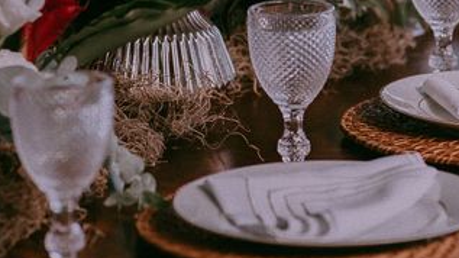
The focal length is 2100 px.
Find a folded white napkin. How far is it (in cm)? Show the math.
Pixel: (325, 197)
Endpoints: (217, 206), (438, 189)
Span in pixels = √((438 − 217)² + (206 − 189)²) = 222 px
Real span ≈ 19.0 cm
Distance from the camera = focal length × real span ÷ span in pixels = 2100 × 19.0 ÷ 222 = 179.7 cm
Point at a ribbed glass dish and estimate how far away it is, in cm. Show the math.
Pixel: (175, 57)
Endpoints: (102, 63), (228, 52)
Span in pixels = √((228 − 102)² + (63 − 52)²) = 126 px
Real span ≈ 13.2 cm
Distance from the camera = focal length × real span ÷ span in pixels = 2100 × 13.2 ÷ 126 = 220.0 cm
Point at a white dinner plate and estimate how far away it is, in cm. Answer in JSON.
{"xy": [391, 231], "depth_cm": 176.5}
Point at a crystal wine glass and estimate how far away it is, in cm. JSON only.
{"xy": [62, 147], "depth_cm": 168.9}
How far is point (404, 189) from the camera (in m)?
1.807
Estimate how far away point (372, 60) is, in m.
2.421
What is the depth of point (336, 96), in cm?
231.2
